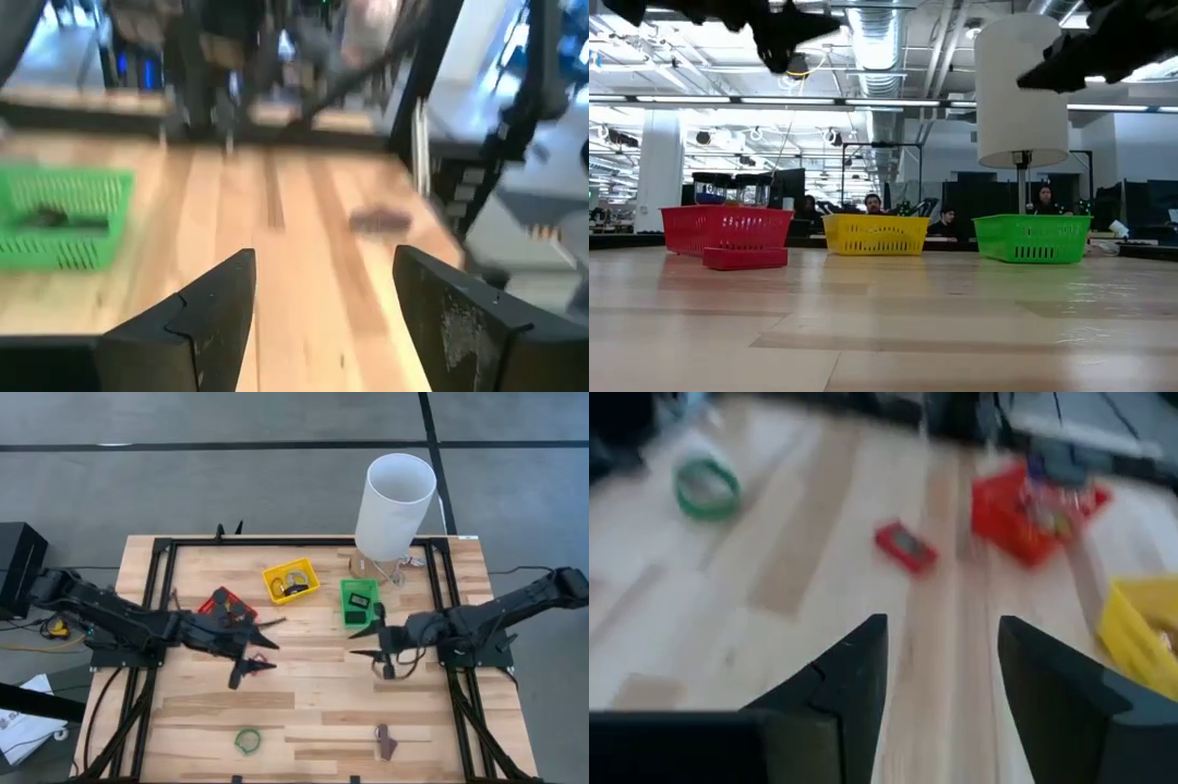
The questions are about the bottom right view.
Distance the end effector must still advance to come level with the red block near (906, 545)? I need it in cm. ~28.9 cm
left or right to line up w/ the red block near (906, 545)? Left
